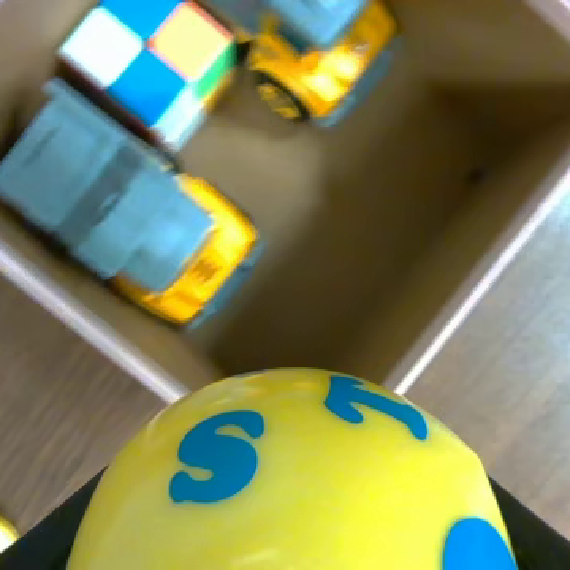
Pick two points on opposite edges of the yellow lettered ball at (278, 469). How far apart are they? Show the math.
True size ≈ 5.3 cm
Endpoints: (108, 469), (482, 469)
Size in the image = 482 − 108 = 374 px
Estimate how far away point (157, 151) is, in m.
0.233
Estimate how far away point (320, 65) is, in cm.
21.7
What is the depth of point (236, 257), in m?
0.228
